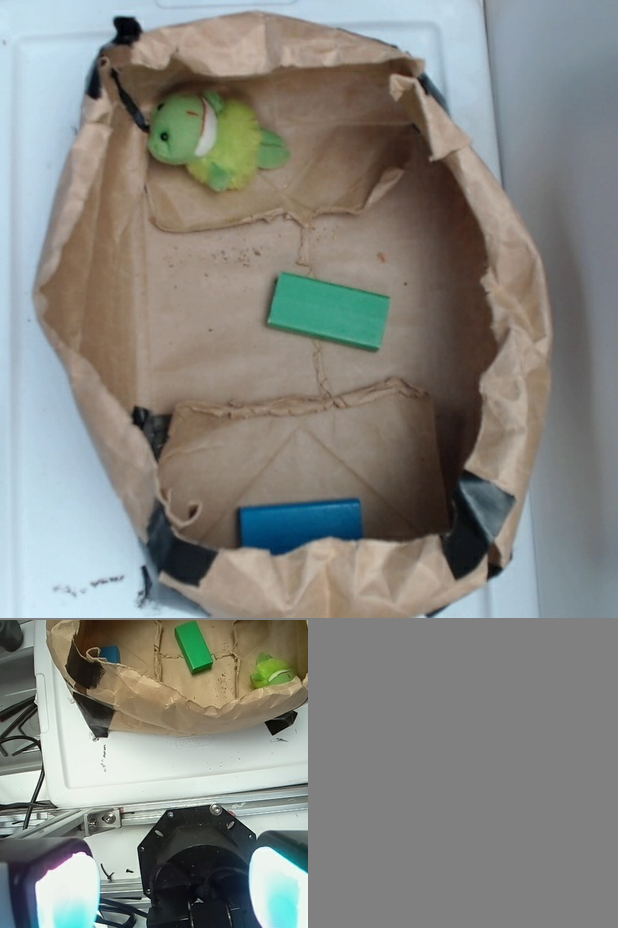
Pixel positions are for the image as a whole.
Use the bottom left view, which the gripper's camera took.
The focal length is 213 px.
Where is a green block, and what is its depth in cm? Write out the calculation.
Position in the image: (194, 646)
Endpoints: (182, 652), (205, 642)
Size in pixels = √((205 − 182)² + (652 − 642)²) = 25 px
Actual size ≈ 3.2 cm
Distance from the camera = focal length × actual size ÷ size in pixels = 213 × 3.2 ÷ 25 = 27.3 cm
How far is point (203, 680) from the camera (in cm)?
28.5
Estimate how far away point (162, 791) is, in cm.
29.0
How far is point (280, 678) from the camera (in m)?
0.236
